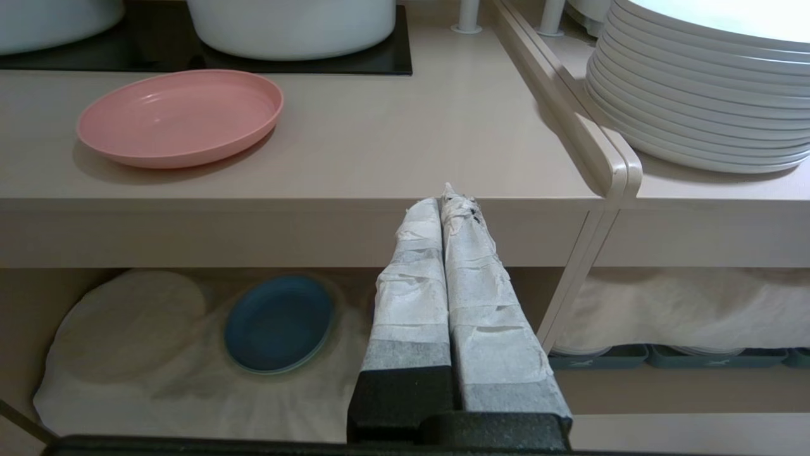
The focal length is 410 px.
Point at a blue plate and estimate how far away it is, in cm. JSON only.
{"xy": [278, 323], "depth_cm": 72.7}
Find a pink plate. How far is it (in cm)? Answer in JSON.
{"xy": [180, 116], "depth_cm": 43.7}
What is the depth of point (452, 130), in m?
0.44
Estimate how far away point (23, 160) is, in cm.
37.0
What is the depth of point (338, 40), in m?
0.55
